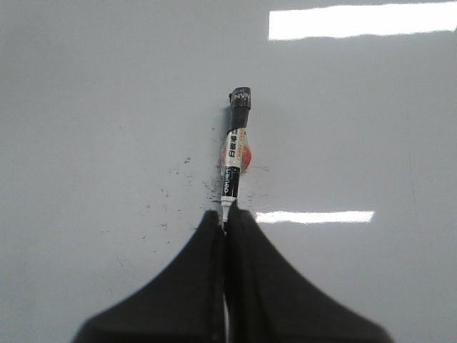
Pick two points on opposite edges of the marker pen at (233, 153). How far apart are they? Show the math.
Physical size ≈ 1.5 cm
Edges: (225, 153), (242, 155)
Size in pixels = √((242 − 225)² + (155 − 153)²) = 17 px
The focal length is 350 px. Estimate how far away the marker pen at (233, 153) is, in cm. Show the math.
Depth = focal length × physical size ÷ size in pixels = 350 × 1.5 ÷ 17 = 30.9 cm
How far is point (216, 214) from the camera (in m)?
0.12
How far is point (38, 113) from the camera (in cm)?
36.5
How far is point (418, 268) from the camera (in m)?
0.33
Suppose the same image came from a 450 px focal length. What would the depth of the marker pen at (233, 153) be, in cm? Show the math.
Depth = focal length × physical size ÷ size in pixels = 450 × 1.5 ÷ 17 = 39.7 cm
